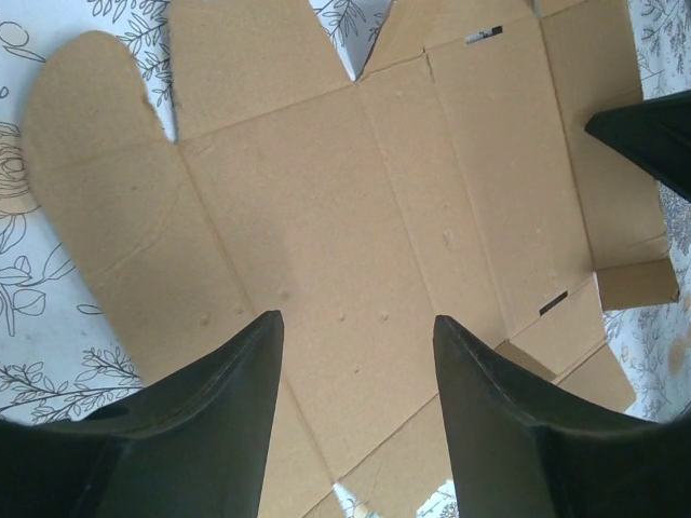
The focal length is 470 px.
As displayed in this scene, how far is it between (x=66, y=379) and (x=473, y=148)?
223mm

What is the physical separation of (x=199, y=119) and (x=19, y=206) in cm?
6.8

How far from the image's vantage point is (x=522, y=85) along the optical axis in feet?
0.934

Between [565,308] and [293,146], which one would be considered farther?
[565,308]

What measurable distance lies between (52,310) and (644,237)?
0.340m

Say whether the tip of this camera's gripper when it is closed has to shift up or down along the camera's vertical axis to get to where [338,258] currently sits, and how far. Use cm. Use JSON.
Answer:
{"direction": "up", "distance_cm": 2.1}

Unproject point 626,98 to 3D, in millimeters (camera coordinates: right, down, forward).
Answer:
(181, -103, 289)

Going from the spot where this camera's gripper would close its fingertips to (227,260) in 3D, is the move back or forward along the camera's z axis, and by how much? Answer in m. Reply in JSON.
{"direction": "forward", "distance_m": 0.041}

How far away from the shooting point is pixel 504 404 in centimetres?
7.7

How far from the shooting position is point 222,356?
0.343 feet

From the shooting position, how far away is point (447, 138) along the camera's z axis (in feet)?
0.829

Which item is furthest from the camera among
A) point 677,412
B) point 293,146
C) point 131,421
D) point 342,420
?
point 677,412

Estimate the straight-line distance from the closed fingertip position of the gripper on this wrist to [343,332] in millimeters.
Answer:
74

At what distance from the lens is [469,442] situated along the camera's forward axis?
0.099 meters

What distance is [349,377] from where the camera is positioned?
8.86 inches

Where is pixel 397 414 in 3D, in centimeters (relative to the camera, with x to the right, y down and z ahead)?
(2.8, 8.2, 24.3)

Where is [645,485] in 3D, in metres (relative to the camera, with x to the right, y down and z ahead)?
(0.029, 0.022, 0.042)

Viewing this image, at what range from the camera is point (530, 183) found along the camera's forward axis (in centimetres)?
29.3

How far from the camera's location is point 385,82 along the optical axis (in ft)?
0.752

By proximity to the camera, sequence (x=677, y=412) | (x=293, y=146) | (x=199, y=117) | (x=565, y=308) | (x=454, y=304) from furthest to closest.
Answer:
(x=677, y=412) → (x=565, y=308) → (x=454, y=304) → (x=293, y=146) → (x=199, y=117)

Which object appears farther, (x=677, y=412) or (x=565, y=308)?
(x=677, y=412)

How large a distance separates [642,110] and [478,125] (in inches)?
3.92

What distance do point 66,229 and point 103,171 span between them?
0.024 meters

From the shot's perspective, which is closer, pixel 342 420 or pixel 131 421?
pixel 131 421

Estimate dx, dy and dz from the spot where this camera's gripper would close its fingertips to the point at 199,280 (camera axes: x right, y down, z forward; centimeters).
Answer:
(-6.2, -1.2, 3.6)

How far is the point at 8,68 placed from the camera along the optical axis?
0.151 meters
